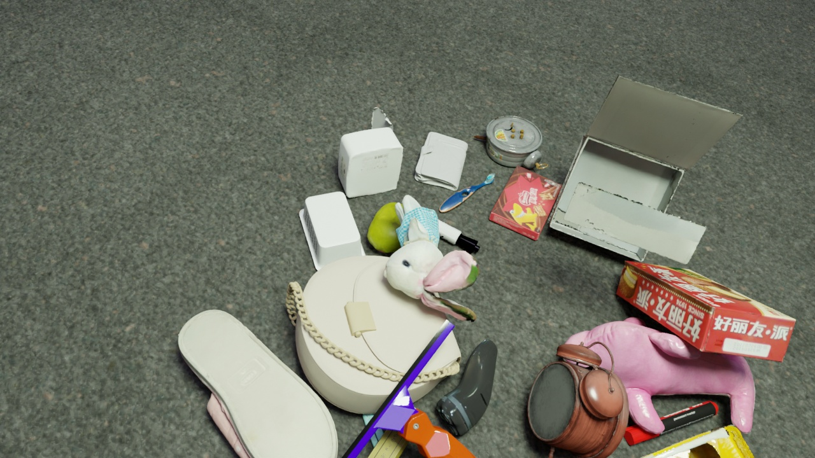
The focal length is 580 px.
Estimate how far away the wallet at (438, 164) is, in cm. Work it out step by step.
Opposite edges: (446, 135), (434, 185)
Real size ≈ 9.3 cm
Apparent size = √((446 - 434)² + (185 - 135)²) = 51 px
Depth = focal length · real size / apparent size = 580 · 9.3 / 51 = 105.8 cm
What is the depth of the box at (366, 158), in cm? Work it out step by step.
Opposite edges: (374, 107), (374, 194)
Real size ≈ 14.8 cm
Apparent size = 194 - 107 = 87 px
Depth = focal length · real size / apparent size = 580 · 14.8 / 87 = 98.7 cm
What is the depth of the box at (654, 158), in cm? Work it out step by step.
Opposite edges: (670, 92), (617, 253)
Real size ≈ 25.3 cm
Apparent size = √((670 - 617)² + (253 - 92)²) = 169 px
Depth = focal length · real size / apparent size = 580 · 25.3 / 169 = 86.8 cm
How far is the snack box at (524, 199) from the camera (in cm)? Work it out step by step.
Opposite edges: (537, 173), (511, 230)
Real size ≈ 10.9 cm
Apparent size = √((537 - 511)² + (230 - 173)²) = 63 px
Depth = focal length · real size / apparent size = 580 · 10.9 / 63 = 100.3 cm
